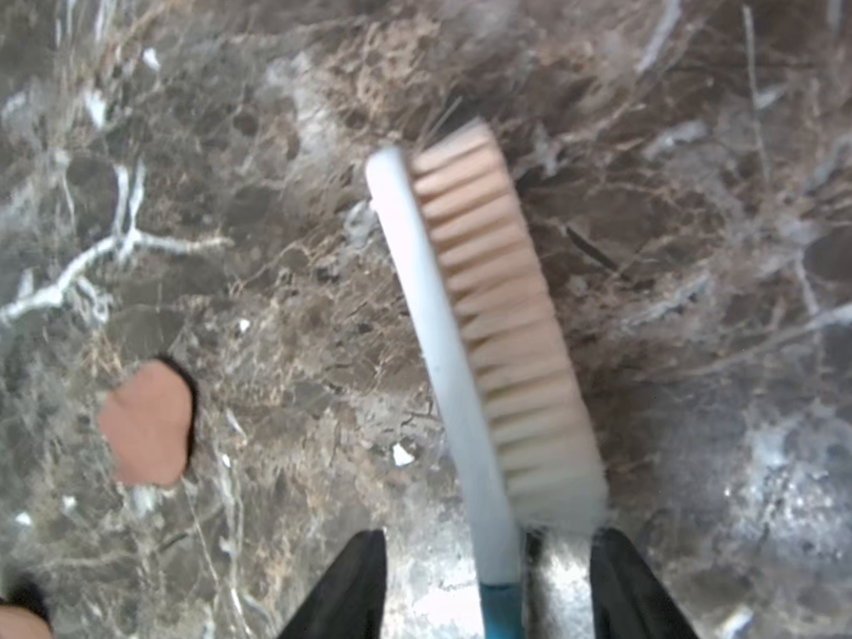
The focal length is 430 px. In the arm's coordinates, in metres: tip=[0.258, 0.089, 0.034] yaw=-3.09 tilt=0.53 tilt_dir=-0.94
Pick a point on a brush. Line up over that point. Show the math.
Brush: pixel (494, 419)
Going straight down, the gripper lands at: (505, 510)
Error right in the image: about -0.002 m
Error up in the image: about 0.022 m
Image right, in the arm's axes = (cos(yaw), sin(yaw)) = (cos(-3.09), sin(-3.09)) = (-0.999, -0.052)
Image up, in the arm's axes = (-sin(yaw), cos(yaw)) = (0.052, -0.999)
Move = error right * image right + error up * image up = -0.002 * (-0.999, -0.052) + 0.022 * (0.052, -0.999) = (0.003, -0.022) m
New position = tip + move = (0.258, 0.089) + (0.003, -0.022) = (0.261, 0.067) m
Length of the move = sqrt(0.003^2 + (-0.022)^2) = 0.022 m
Lined up before moving (within 0.02 m)? 0.022 >= 0.02, so no
